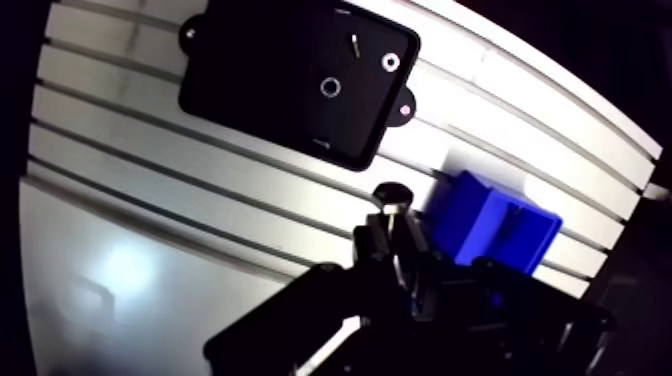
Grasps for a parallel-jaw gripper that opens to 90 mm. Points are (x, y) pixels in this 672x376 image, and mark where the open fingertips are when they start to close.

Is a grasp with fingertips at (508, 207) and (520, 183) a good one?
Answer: Yes

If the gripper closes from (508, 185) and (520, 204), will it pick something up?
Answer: No

